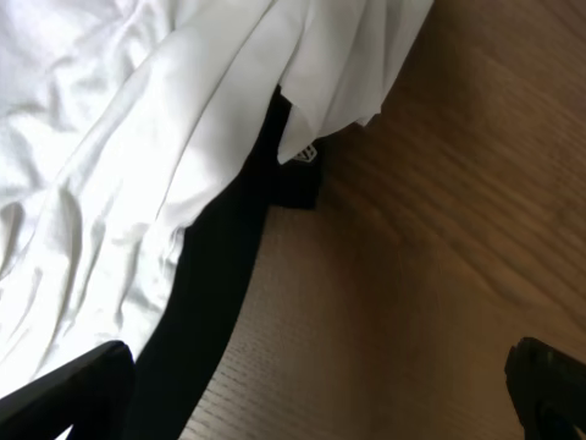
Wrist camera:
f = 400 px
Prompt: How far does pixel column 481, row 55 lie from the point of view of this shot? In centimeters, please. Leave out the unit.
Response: 26.0

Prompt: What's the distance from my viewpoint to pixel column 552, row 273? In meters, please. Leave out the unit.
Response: 0.263

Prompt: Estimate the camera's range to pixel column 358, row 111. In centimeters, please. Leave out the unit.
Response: 23.6

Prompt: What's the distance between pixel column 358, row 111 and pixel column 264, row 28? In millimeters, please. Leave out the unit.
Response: 70

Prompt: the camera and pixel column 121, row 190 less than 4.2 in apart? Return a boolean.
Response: false

